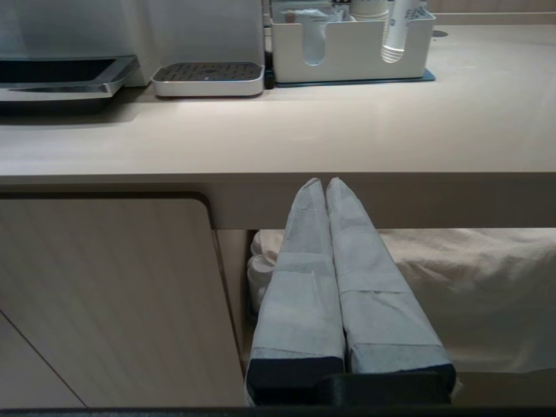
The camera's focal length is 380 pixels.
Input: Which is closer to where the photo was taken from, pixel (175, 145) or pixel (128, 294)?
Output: Pixel (175, 145).
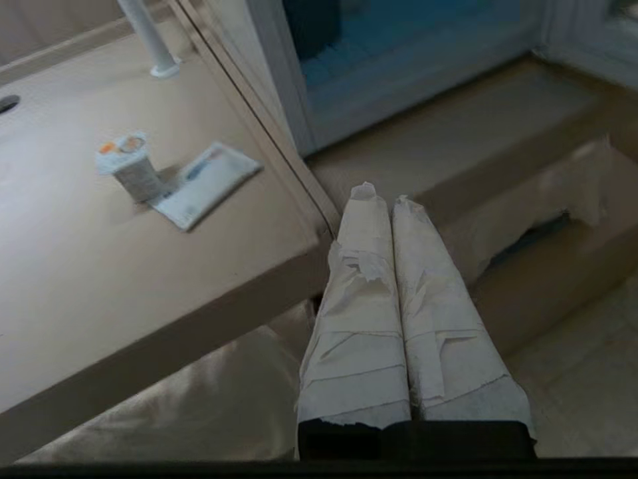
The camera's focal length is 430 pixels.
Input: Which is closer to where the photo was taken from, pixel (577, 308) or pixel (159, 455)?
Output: Pixel (159, 455).
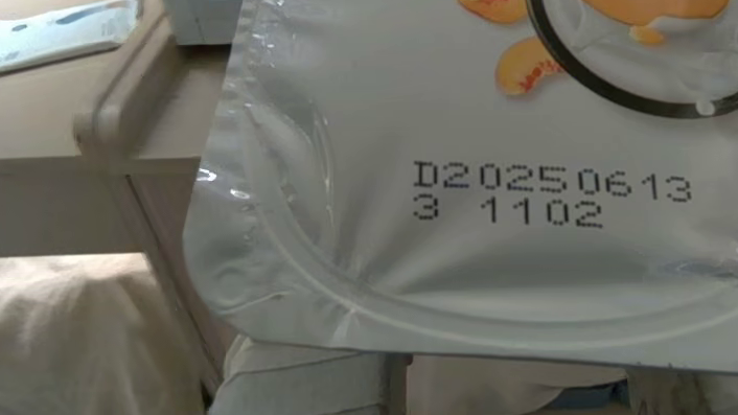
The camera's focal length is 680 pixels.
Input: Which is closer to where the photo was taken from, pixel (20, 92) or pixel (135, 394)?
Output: Pixel (20, 92).
